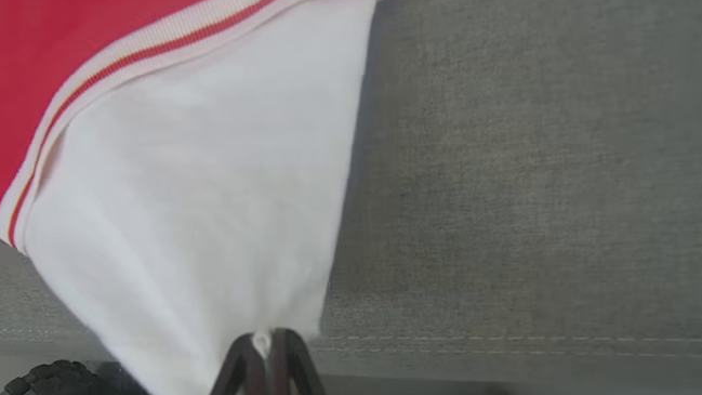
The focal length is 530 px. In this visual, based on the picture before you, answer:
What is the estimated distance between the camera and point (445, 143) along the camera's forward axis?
15.6 centimetres

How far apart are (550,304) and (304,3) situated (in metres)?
0.105

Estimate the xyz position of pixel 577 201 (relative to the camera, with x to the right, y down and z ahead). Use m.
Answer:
(0.057, 0.002, 0.149)

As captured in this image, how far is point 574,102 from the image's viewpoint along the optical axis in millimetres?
147

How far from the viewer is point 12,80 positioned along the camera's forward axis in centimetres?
19.0

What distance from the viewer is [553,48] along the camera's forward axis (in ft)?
0.485

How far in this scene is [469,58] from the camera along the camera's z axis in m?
0.154

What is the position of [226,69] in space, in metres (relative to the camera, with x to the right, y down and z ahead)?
(-0.036, -0.036, 0.158)

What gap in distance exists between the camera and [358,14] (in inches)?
6.06

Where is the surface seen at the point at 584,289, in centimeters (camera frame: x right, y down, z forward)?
(6.1, 2.5, 15.1)

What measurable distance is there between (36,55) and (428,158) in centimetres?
14.0

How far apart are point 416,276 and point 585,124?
56 millimetres

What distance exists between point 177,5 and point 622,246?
0.450 ft

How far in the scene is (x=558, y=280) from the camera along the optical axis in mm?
152

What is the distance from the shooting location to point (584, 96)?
0.479ft

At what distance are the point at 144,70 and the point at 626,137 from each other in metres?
0.131

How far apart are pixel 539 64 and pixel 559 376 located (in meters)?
0.084

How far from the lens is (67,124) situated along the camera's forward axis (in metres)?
0.163
